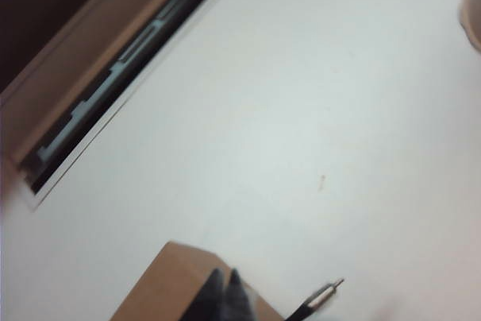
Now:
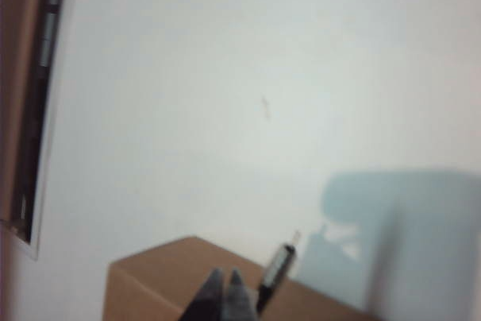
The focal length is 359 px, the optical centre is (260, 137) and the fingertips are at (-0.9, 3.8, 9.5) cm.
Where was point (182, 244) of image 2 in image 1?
[207, 254]
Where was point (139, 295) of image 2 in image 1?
[186, 274]
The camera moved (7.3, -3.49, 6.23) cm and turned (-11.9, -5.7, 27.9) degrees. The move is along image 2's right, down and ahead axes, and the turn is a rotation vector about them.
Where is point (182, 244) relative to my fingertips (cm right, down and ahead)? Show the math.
In image 1: (207, 254)
Lens distortion: small
With the camera's turn undone = (207, 254) rotated by (11.9, 5.7, -27.9) degrees = (284, 180)
Disparity in x = 284 - 182 = 102 px
Pixels from centre = 284 - 260 = 24 px
Depth = (focal length × move right - pixels from centre × move ahead) / disparity = (359 × 7.3 - 24 × 6.23) / 102 = (2620.7 - 149.52) / 102 = 2471.18 / 102 = 24.2 cm
Right of the camera = (x - centre x) × depth / focal length = (182 - 260) × 24.2 / 359 = -5.3 cm
Down from the camera = (y - centre y) × depth / focal length = (244 - 137) × 24.2 / 359 = 7.2 cm
From the fingertips = (right, down, depth) - fingertips = (-5.3, 7.2, 24.2) - (-0.9, 3.8, 9.5) = (-4.4, 3.4, 14.7) cm
Between the fingers? no
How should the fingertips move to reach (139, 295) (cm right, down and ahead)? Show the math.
In image 1: (186, 274)
Lens distortion: small
With the camera's turn undone = (186, 274) rotated by (11.9, 5.7, -27.9) degrees = (275, 205)
Disparity in x = 275 - 139 = 136 px
Pixels from centre = 275 - 260 = 15 px
Depth = (focal length × move right - pixels from centre × move ahead) / disparity = (359 × 7.3 - 15 × 6.23) / 136 = (2620.7 - 93.45) / 136 = 2527.25 / 136 = 18.6 cm
Right of the camera = (x - centre x) × depth / focal length = (139 - 260) × 18.6 / 359 = -6.3 cm
Down from the camera = (y - centre y) × depth / focal length = (295 - 137) × 18.6 / 359 = 8.2 cm
From the fingertips = (right, down, depth) - fingertips = (-6.3, 8.2, 18.6) - (-0.9, 3.8, 9.5) = (-5.4, 4.4, 9.1) cm
Between the fingers? no
